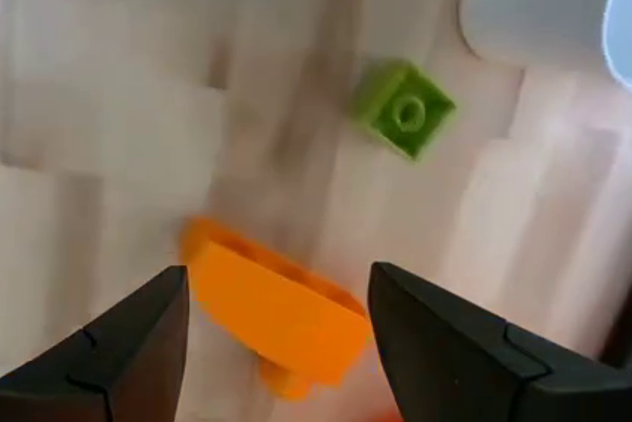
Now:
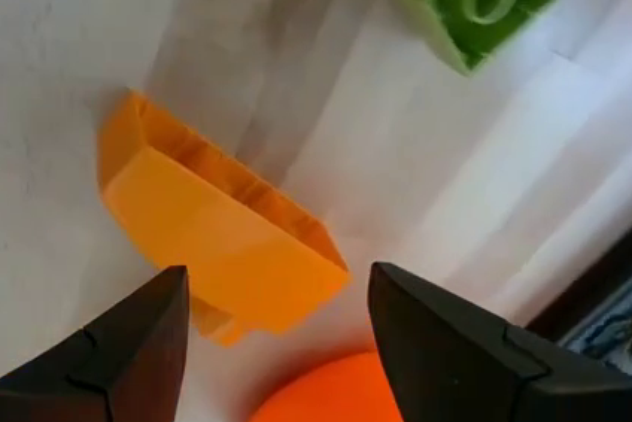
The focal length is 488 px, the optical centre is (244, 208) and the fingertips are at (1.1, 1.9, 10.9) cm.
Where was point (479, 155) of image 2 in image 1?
[460, 220]
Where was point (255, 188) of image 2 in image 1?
[293, 270]
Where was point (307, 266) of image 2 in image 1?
[342, 321]
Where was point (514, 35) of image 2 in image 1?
[435, 133]
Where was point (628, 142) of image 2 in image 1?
[588, 189]
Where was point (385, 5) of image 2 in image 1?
[349, 132]
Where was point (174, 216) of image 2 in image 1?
[237, 291]
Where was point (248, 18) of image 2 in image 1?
[261, 158]
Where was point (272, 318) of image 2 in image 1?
[326, 371]
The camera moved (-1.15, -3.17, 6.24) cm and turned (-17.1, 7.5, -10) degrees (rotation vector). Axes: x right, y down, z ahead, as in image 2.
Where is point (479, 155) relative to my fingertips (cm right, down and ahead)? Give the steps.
Match in image 1: (460, 220)
Lens distortion: small
Without the rotation = (460, 220) rotated by (17.1, -7.5, 10) degrees = (399, 106)
Parallax in x = 399 - 479 = -80 px
Pixels from centre = 399 - 244 = 155 px
Depth = (focal length * move right - pixels from centre * move ahead) / parallax = (488 * (-1.15) - 155 * 6.24) / (-80) = (-561.2 - 967.2) / (-80) = -1528.4 / (-80) = 19.1 cm
Right of the camera = (x - centre x) * depth / focal length = (479 - 244) * 19.1 / 488 = 9.2 cm
Down from the camera = (y - centre y) * depth / focal length = (155 - 208) * 19.1 / 488 = -2.1 cm
Offset = (right, down, depth) - fingertips = (9.2, -2.1, 19.1) - (1.1, 1.9, 10.9) = (8.1, -4.0, 8.2) cm
Between the fingers? no
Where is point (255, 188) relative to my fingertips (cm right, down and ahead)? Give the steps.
Match in image 1: (293, 270)
Lens distortion: small
Without the rotation = (293, 270) rotated by (17.1, -7.5, 10) degrees = (230, 126)
Parallax in y = 126 - 188 = -62 px
Pixels from centre = 126 - 208 = -82 px
Depth = (focal length * move down - pixels from centre * move ahead) / parallax = (488 * (-3.17) - (-82) * 6.24) / (-62) = (-1546.96 - (-511.68)) / (-62) = -1035.28 / (-62) = 16.7 cm
Right of the camera = (x - centre x) * depth / focal length = (255 - 244) * 16.7 / 488 = 0.4 cm
Down from the camera = (y - centre y) * depth / focal length = (188 - 208) * 16.7 / 488 = -0.7 cm
Offset = (right, down, depth) - fingertips = (0.4, -0.7, 16.7) - (1.1, 1.9, 10.9) = (-0.7, -2.6, 5.8) cm
Between the fingers? no
